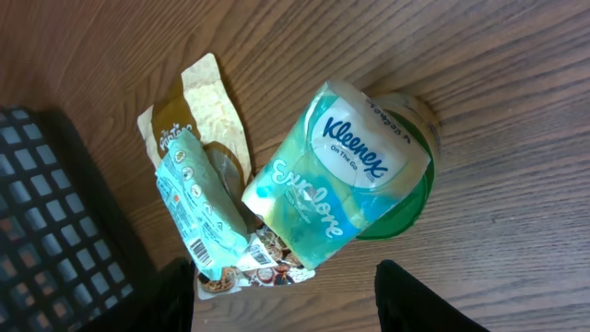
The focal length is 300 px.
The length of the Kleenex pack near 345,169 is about 7.4cm.
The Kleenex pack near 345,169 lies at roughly 11.7cm from the camera.
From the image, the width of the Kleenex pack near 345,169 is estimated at 4.9cm.
